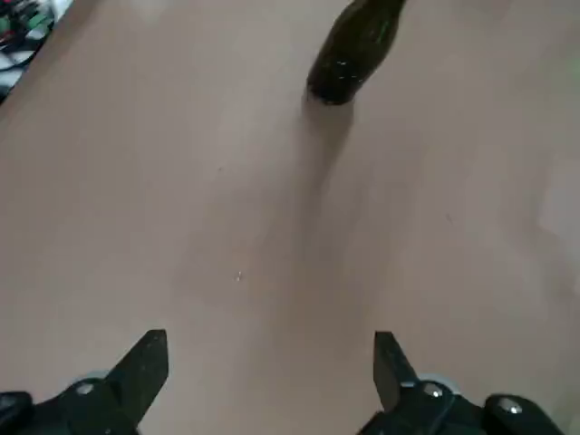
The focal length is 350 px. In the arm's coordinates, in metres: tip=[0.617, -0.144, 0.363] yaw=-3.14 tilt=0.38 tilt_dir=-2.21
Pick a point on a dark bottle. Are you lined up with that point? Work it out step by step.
Dark bottle: at (350, 55)
Spot straight below the gripper: (231, 299)
Offset right in the image ≈ 0.140 m
Offset up in the image ≈ 0.325 m
Image right, in the arm's axes = (cos(yaw), sin(yaw)) = (cos(-3.14), sin(-3.14)) = (-1.000, -0.002)
Image up, in the arm's axes = (-sin(yaw), cos(yaw)) = (0.002, -1.000)
Move = offset right × image right + offset up × image up = 0.140 × (-1.000, -0.002) + 0.325 × (0.002, -1.000) = (-0.139, -0.325) m
Target = tip + move = (0.617, -0.144) + (-0.139, -0.325) = (0.478, -0.469) m
Length of the move = √((-0.139)² + (-0.325)²) = 0.353 m
Lined up (within 0.02 m)? 0.353 ≥ 0.02, so no
